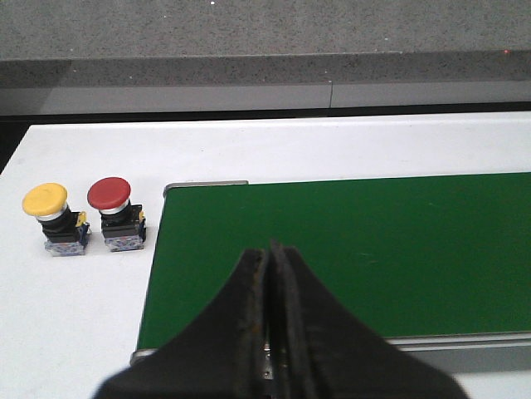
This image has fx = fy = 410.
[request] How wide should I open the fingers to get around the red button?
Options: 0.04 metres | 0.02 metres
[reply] 0.04 metres
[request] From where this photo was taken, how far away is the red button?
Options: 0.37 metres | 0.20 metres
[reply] 0.37 metres
